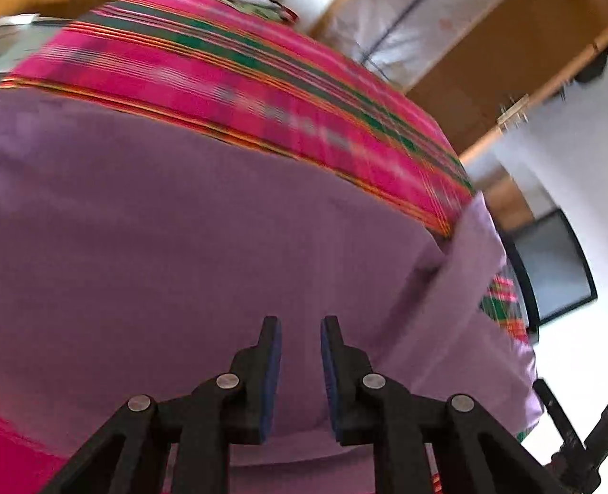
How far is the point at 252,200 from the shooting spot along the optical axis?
181 mm

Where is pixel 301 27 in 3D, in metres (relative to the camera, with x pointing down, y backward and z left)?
(-1.059, -1.113, 0.011)

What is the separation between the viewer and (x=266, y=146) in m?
0.238

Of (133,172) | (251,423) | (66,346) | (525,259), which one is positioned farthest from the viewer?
(525,259)

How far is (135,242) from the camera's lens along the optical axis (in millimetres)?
134

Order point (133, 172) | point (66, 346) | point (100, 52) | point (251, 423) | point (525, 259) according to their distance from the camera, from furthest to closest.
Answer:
point (525, 259) → point (100, 52) → point (133, 172) → point (66, 346) → point (251, 423)

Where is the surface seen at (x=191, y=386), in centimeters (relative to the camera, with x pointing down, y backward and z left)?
(6.5, -11.8, 5.3)

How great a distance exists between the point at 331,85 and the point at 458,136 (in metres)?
0.910

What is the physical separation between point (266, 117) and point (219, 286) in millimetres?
183

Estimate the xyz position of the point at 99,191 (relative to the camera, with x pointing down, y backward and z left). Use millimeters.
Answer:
(-31, -132, 114)

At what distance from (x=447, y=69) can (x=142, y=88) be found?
1.818m

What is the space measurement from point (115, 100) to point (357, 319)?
0.247m

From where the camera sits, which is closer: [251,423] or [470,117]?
[251,423]

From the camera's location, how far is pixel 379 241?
21.4 cm

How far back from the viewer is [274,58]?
346 millimetres

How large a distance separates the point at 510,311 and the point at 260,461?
44.4cm

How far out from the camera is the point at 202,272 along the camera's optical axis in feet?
0.487

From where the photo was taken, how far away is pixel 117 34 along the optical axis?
0.686ft

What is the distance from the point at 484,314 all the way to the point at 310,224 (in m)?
0.254

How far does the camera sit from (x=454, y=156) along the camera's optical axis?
1.919 ft

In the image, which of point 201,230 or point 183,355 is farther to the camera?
point 201,230

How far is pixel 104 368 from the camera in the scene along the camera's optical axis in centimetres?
9.9

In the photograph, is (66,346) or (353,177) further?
(353,177)
